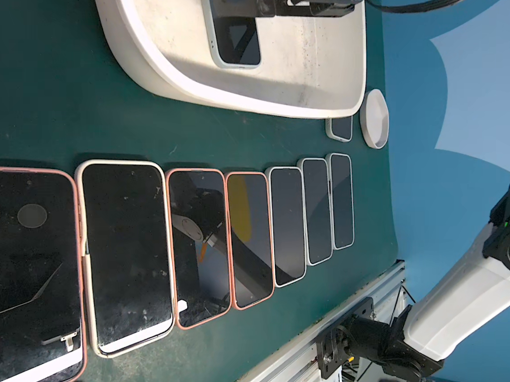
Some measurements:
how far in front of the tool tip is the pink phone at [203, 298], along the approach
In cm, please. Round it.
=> 18 cm
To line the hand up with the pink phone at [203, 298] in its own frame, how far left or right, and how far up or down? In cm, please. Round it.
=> 3 cm to the left, 13 cm down
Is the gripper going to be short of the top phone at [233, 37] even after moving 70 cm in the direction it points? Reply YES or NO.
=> NO
